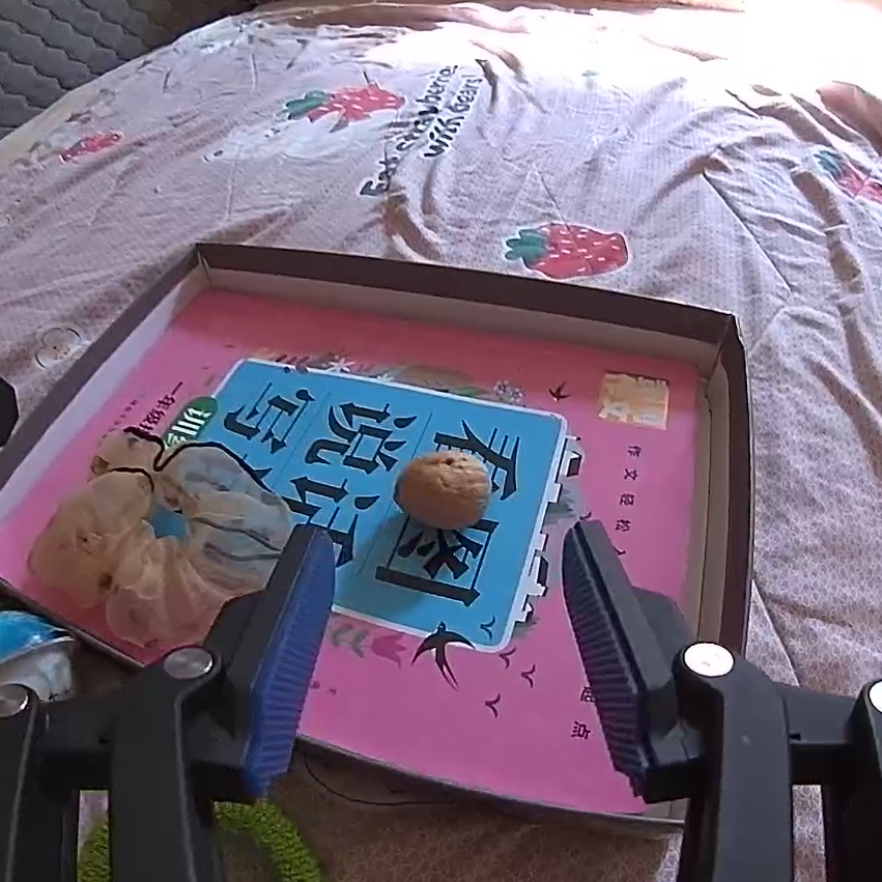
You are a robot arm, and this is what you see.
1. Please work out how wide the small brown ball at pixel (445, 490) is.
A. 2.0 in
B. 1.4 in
B. 1.4 in
